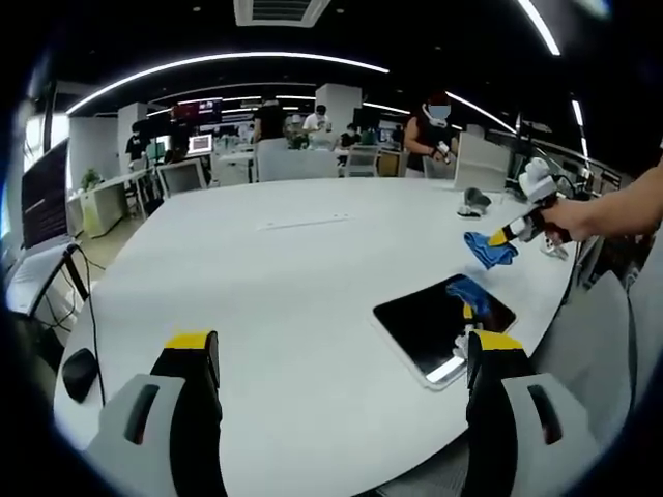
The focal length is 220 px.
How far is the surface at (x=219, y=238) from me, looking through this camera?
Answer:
55 centimetres.
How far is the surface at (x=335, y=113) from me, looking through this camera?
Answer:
440 centimetres.
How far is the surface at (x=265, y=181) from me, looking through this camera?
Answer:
124 centimetres.
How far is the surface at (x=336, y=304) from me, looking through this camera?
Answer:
35 centimetres.
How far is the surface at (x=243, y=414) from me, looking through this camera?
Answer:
17 centimetres.
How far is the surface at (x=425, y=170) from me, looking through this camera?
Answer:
158 centimetres.
